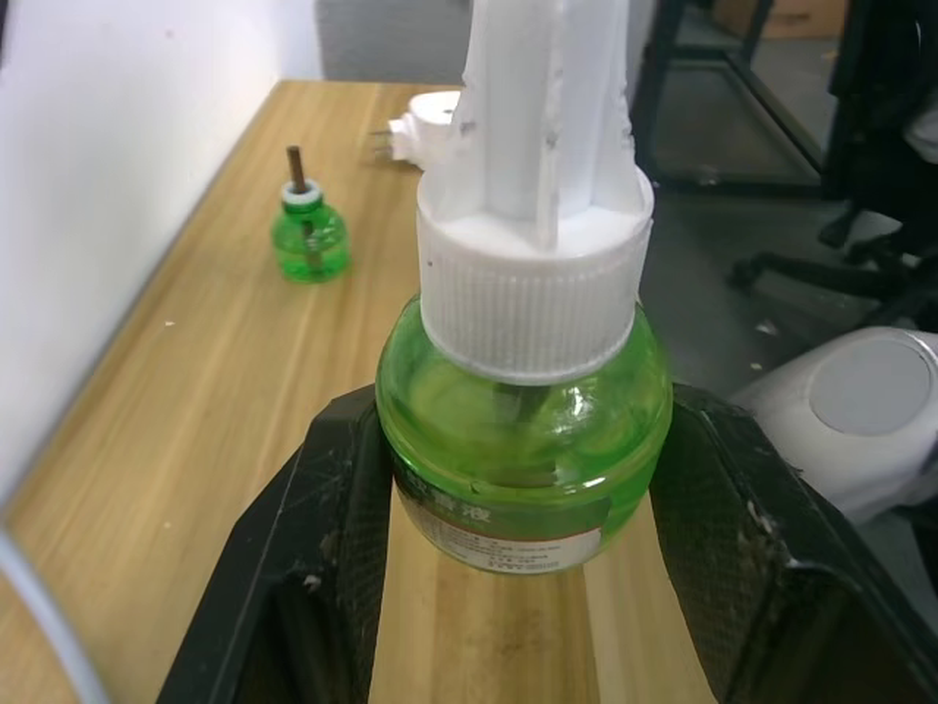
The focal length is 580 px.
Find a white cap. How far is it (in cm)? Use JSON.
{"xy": [535, 201], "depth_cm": 5.7}
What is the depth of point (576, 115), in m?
0.05
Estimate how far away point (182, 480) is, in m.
0.25
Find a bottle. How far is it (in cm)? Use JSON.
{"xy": [522, 387], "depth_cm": 6.6}
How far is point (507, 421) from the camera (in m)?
0.07
